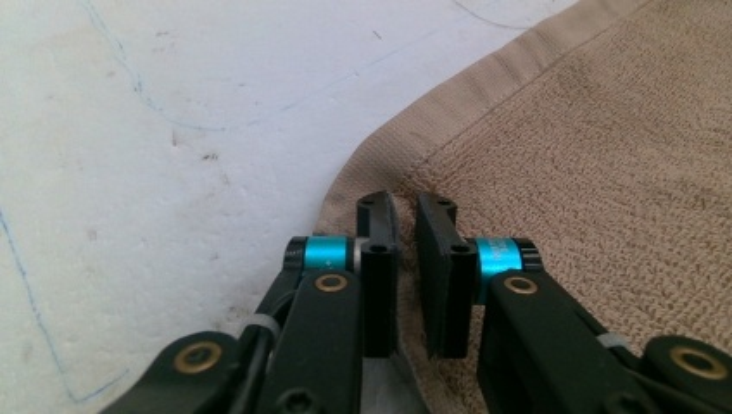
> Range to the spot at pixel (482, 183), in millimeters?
106 millimeters
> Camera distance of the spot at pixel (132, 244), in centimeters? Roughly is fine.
11 centimeters
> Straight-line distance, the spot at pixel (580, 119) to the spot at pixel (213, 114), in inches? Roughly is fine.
5 inches
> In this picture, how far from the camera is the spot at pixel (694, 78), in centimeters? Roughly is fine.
15 centimeters
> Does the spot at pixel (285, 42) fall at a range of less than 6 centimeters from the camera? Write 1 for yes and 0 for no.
0
